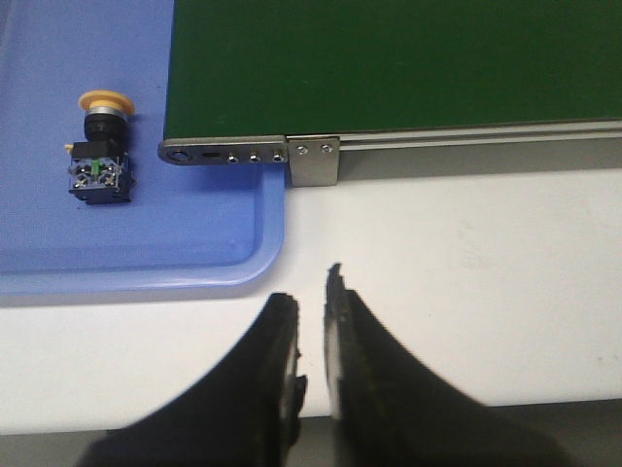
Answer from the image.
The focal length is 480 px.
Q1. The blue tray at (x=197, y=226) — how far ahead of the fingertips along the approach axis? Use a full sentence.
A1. Along where the gripper points, the separation between its tips and the blue tray is 22.6 cm.

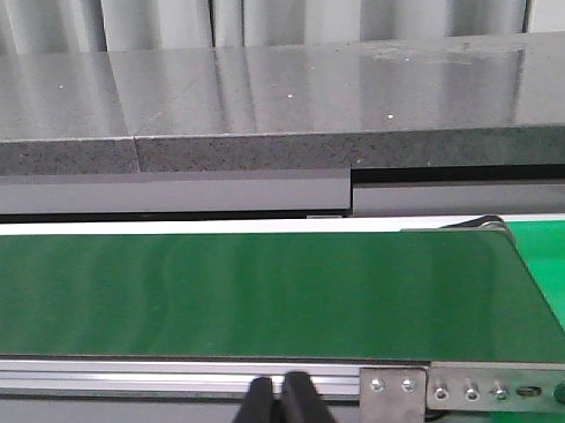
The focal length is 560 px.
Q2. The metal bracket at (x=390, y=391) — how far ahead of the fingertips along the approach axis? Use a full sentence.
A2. Along where the gripper points, the separation between its tips and the metal bracket at (x=390, y=391) is 14.7 cm.

